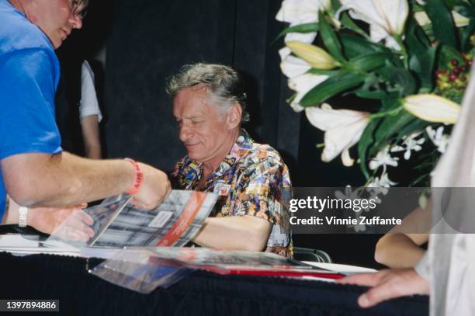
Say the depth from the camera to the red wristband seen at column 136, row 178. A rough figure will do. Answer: 1.8 metres
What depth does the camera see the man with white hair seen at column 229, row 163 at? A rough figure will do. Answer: 2.6 metres
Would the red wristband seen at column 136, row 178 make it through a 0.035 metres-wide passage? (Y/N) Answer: Y
